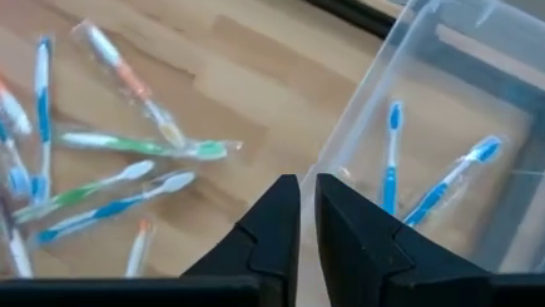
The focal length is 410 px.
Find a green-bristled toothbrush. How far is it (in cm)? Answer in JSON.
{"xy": [65, 199], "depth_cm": 41.6}
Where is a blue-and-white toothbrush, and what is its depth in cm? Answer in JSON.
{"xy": [482, 153], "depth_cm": 39.2}
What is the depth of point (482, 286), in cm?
3.7
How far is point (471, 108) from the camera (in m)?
0.405
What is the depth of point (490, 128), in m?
0.400
